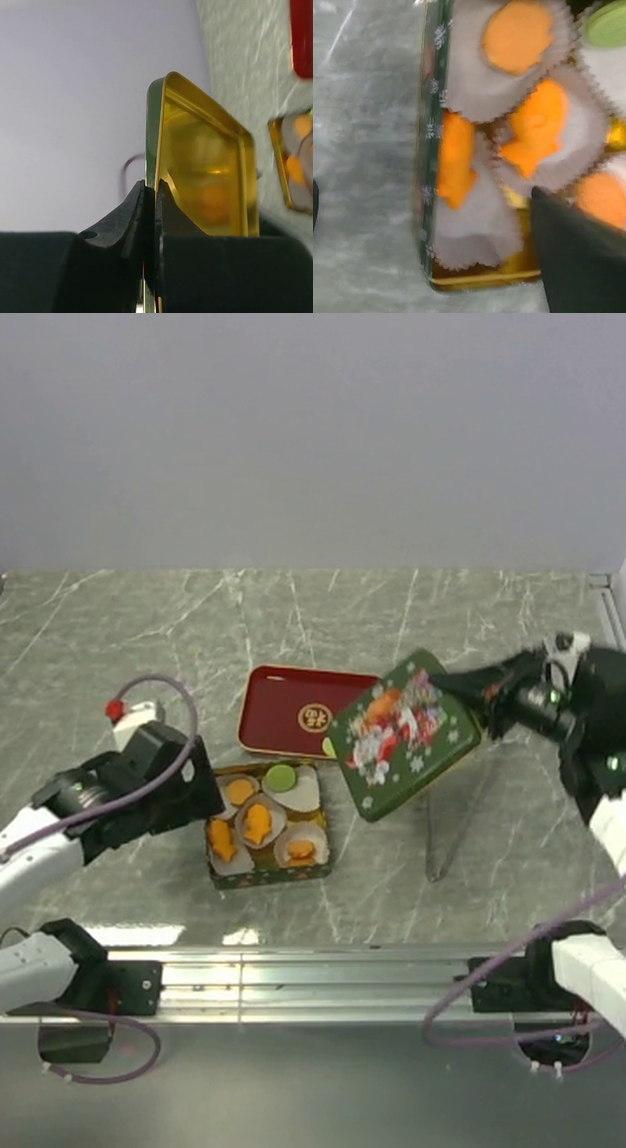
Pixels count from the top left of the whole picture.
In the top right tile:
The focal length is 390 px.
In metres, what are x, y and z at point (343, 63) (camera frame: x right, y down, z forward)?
(-0.072, -0.053, 0.212)

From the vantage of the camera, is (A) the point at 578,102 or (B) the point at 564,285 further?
(A) the point at 578,102

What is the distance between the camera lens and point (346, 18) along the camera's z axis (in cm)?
20.5

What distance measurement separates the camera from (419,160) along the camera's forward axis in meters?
0.235

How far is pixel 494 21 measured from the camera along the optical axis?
0.686ft

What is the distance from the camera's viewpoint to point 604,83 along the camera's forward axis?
9.39 inches

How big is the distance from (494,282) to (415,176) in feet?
0.263

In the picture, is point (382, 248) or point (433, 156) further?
point (382, 248)

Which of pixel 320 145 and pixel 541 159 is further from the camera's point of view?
pixel 541 159

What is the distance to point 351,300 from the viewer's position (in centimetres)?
26.2

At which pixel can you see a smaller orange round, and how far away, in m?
(606,198), 0.265 m

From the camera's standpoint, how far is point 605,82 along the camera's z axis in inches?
9.41

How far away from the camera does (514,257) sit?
0.246 metres

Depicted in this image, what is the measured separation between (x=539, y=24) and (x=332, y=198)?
16.1 cm

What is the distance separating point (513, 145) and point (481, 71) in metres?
0.051

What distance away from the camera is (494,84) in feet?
0.734

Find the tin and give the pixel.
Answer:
[428, 155]

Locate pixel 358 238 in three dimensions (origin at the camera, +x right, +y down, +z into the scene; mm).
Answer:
(-73, 54, 249)

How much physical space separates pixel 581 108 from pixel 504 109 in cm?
5.5

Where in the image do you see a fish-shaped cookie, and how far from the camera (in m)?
[538, 128], 0.238 m
